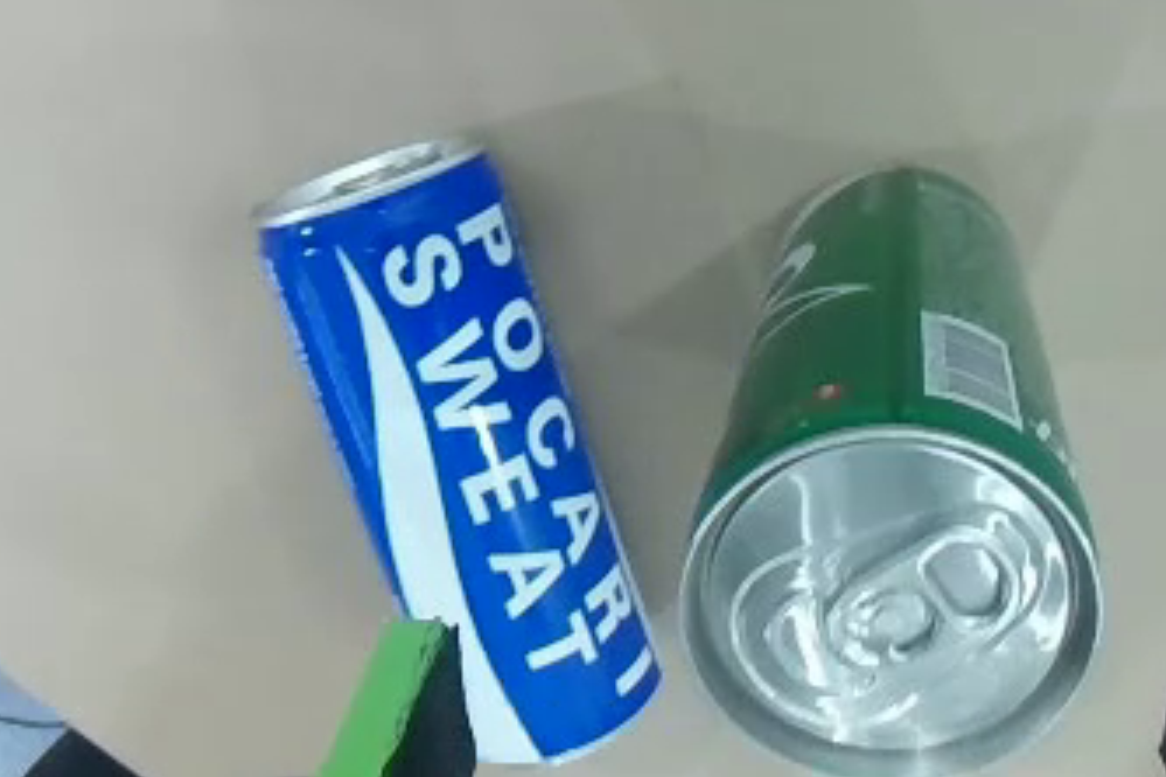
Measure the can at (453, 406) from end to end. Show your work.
Real size ≈ 13.6 cm
Edges: (359, 161), (584, 746)
Size in the image = √((584 - 359)² + (746 - 161)²) = 627 px
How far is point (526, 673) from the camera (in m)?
0.256
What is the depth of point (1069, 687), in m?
0.149
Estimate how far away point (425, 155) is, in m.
0.268
